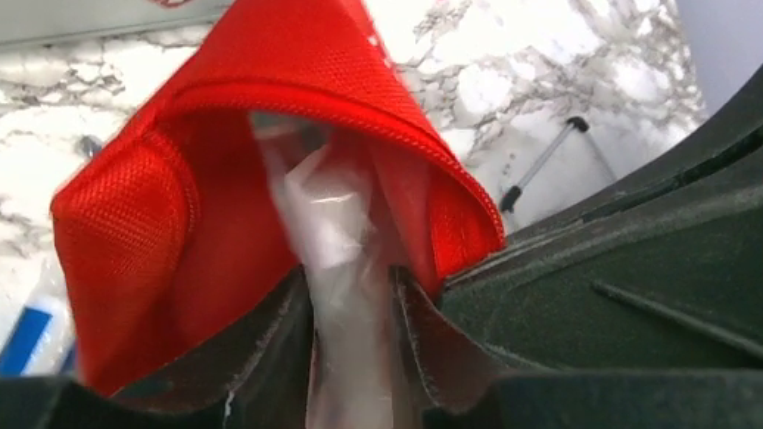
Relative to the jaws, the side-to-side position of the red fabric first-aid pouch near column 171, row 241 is 1.5 inches to the left.
